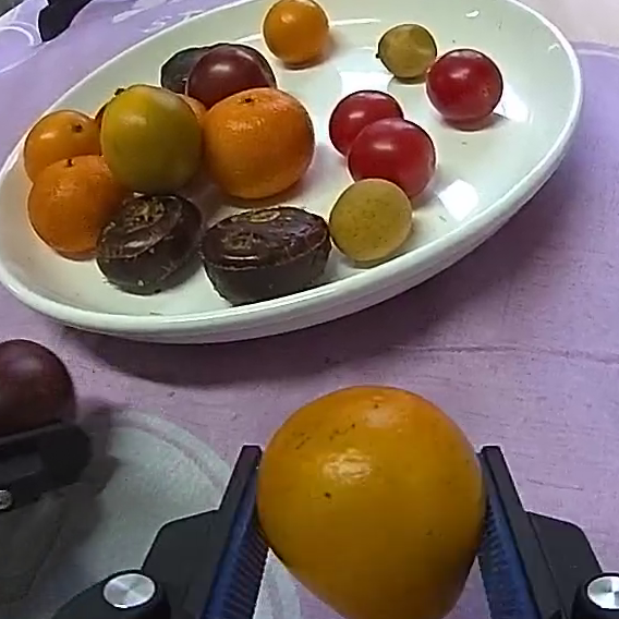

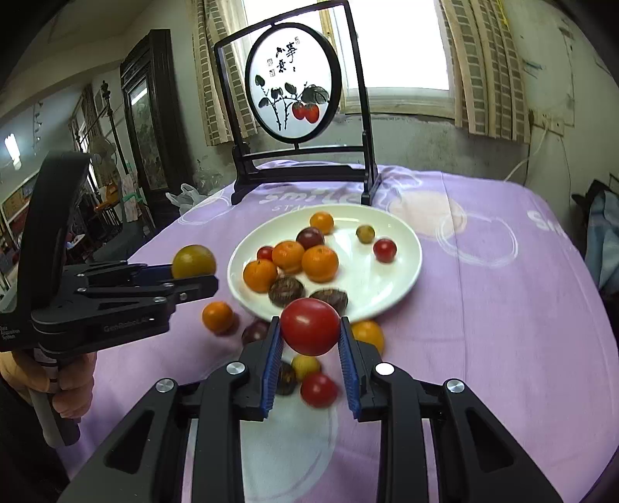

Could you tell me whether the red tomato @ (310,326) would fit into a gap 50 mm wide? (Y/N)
Y

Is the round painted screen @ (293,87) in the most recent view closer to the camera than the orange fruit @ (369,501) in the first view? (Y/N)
N

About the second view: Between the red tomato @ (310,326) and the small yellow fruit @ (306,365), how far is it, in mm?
110 mm

